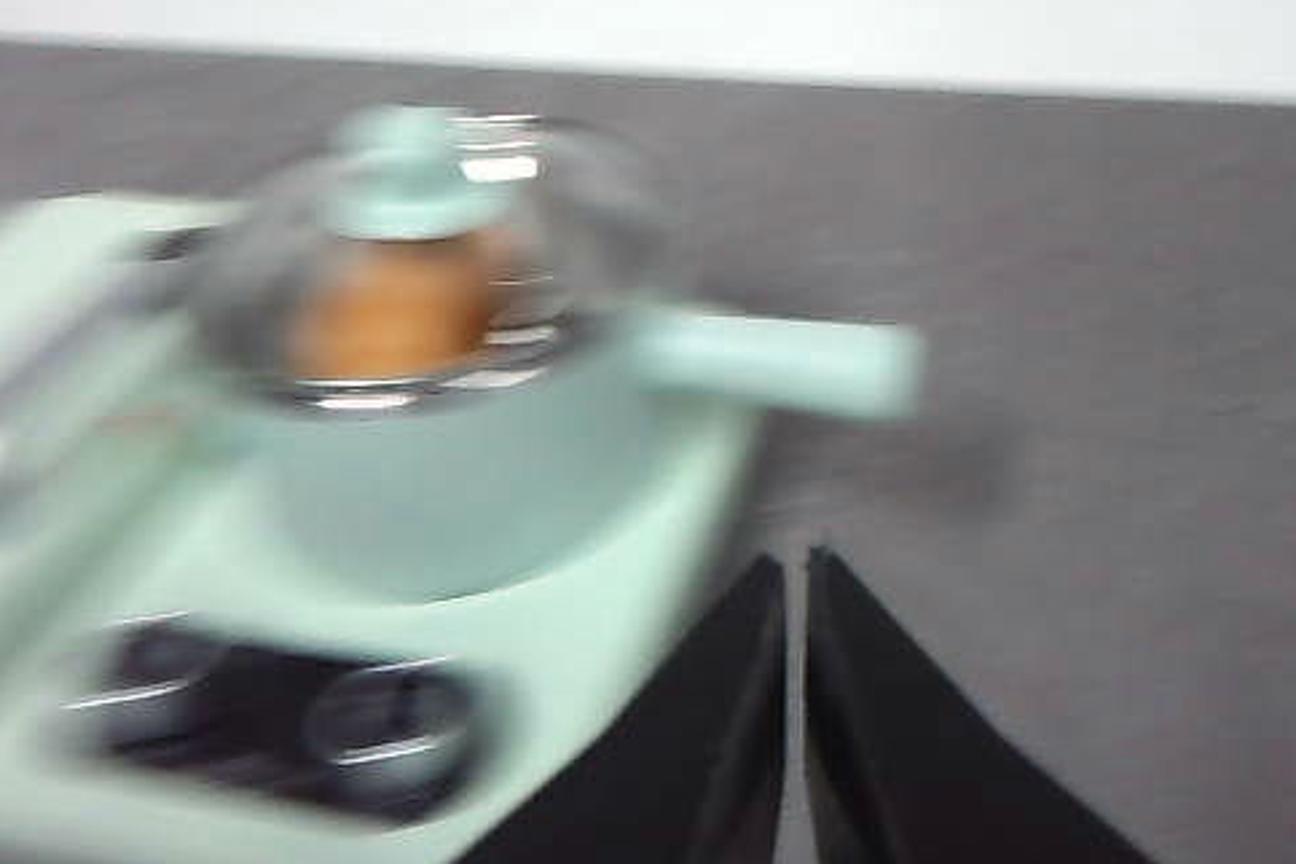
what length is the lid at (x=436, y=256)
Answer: Roughly 156 millimetres
